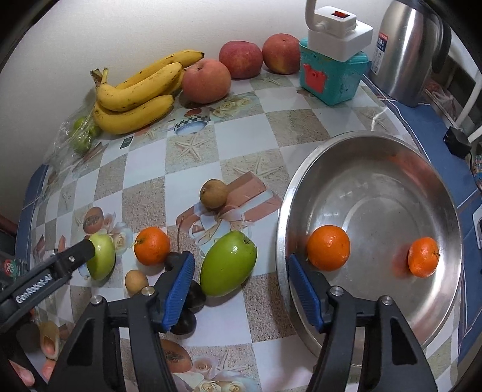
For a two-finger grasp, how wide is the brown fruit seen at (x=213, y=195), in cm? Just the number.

2.7

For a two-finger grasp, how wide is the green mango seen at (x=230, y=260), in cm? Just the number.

3.5

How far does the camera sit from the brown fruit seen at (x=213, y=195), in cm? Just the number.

16.2

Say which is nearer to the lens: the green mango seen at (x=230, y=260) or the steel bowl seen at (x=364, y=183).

green mango

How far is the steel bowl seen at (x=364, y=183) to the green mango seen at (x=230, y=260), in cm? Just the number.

15.9

